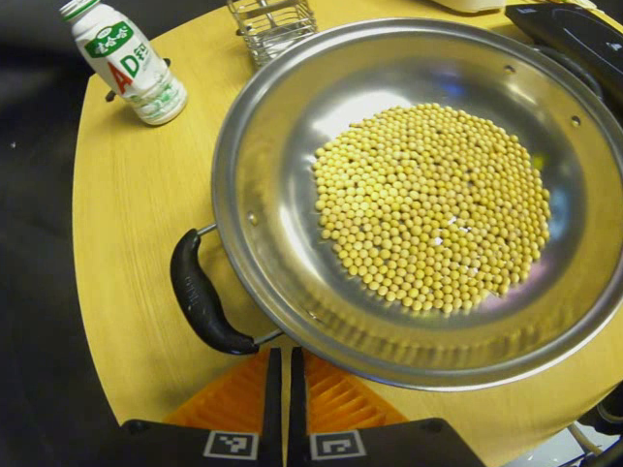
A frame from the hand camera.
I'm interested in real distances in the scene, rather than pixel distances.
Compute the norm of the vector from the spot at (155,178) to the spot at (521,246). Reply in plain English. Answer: A straight line from the spot at (155,178) to the spot at (521,246) would be 33 cm long.
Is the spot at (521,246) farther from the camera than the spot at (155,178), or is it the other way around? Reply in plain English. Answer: Depth comparison of the spot at (521,246) and the spot at (155,178): the farther is the spot at (155,178).
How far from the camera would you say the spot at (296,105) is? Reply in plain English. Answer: Looking through the camera, the spot at (296,105) is about 21 cm away.
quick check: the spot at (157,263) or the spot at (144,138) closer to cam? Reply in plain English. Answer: Between the spot at (157,263) and the spot at (144,138), the one closer to the camera is the spot at (157,263).
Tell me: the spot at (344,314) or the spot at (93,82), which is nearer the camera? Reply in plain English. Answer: Comparing the spot at (344,314) with the spot at (93,82), the nearer to the camera is the spot at (344,314).
